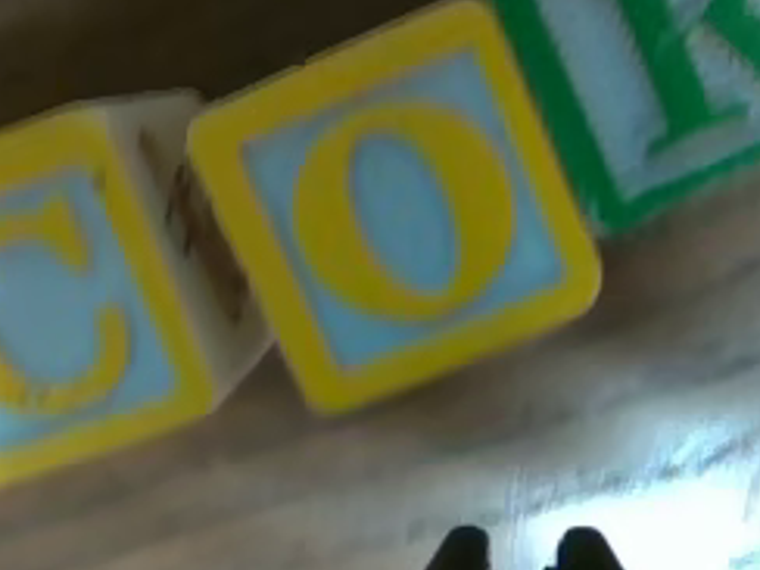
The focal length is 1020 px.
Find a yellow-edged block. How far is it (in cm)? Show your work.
Pixel: (375, 166)
Edges: (328, 55), (465, 363)
Span in pixels = √((465 - 328)² + (363 - 55)²) = 337 px
Real span ≈ 3.0 cm
Distance = focal length · real span / span in pixels = 1020 · 3.0 / 337 = 9.1 cm
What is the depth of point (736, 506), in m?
0.127
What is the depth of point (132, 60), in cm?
11.7
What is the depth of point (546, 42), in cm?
8.7
